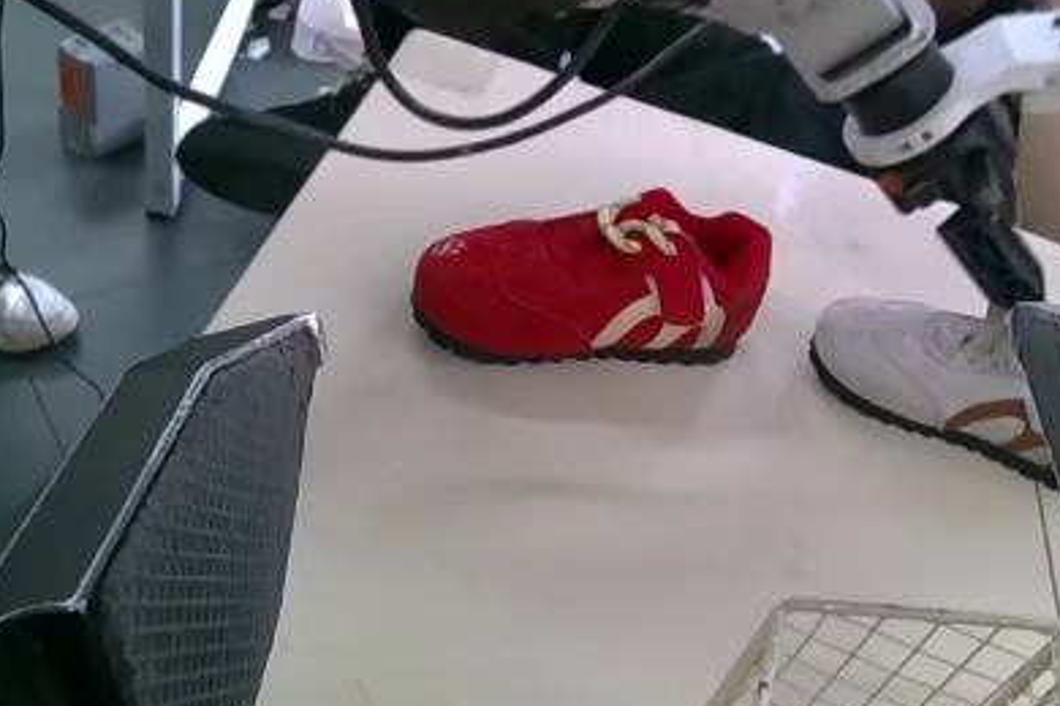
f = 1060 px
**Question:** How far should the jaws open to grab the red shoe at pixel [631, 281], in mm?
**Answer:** Best guess: 67 millimetres.

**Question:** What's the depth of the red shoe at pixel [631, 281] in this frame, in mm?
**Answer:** 475 millimetres.

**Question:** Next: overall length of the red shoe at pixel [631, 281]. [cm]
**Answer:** I'd put the red shoe at pixel [631, 281] at 16.2 centimetres.

